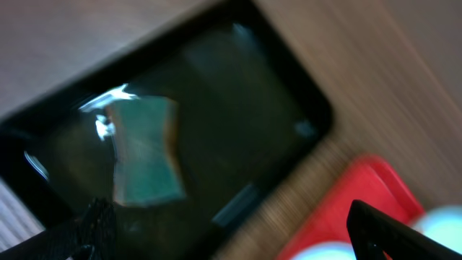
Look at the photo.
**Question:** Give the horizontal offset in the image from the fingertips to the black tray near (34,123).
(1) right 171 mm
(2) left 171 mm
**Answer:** (2) left 171 mm

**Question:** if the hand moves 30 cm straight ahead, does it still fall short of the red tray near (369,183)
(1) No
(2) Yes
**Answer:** (1) No

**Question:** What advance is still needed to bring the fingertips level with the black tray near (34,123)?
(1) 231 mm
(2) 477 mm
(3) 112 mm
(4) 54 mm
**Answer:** (3) 112 mm

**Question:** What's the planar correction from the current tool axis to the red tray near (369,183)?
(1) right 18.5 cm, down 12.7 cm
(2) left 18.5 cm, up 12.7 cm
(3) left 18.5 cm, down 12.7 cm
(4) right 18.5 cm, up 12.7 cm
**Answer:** (1) right 18.5 cm, down 12.7 cm

